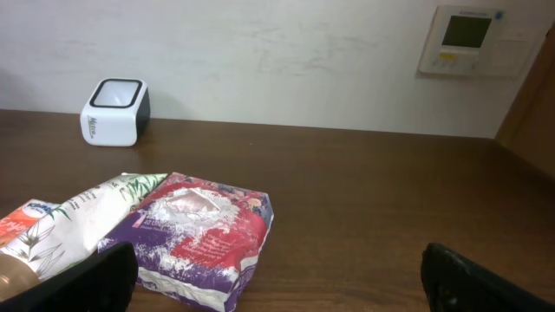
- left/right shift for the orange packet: 0.27 metres to the left
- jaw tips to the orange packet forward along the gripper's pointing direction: 0.18 metres
